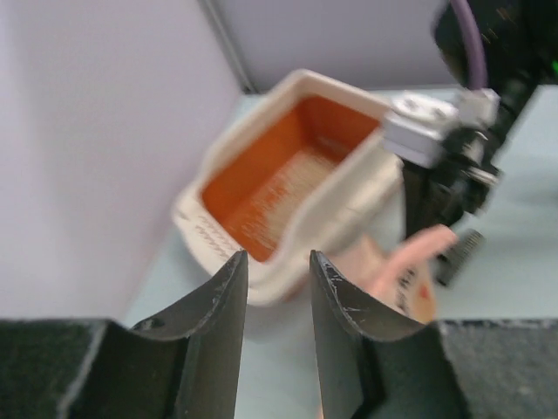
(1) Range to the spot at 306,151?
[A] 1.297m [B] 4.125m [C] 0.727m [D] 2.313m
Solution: C
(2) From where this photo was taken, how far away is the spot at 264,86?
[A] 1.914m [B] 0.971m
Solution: B
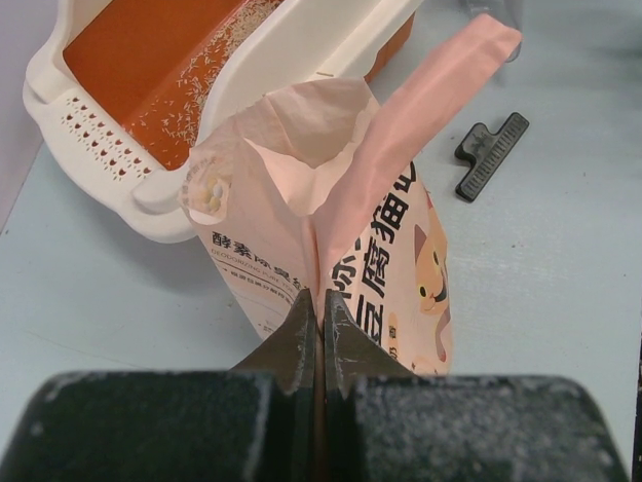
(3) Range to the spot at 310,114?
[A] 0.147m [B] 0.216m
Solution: B
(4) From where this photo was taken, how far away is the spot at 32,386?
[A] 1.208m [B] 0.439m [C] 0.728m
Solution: B
